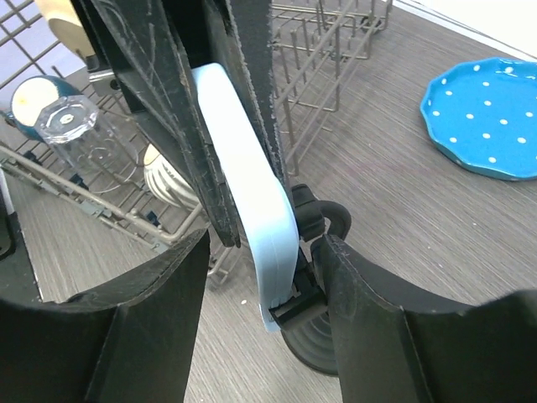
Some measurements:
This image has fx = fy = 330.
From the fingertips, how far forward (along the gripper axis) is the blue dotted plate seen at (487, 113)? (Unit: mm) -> 269 mm.
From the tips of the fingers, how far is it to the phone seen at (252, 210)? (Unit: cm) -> 7.0 cm.
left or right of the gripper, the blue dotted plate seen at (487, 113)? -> Right.
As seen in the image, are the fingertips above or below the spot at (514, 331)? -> Above.
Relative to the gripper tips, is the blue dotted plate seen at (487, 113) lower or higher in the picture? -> Higher.
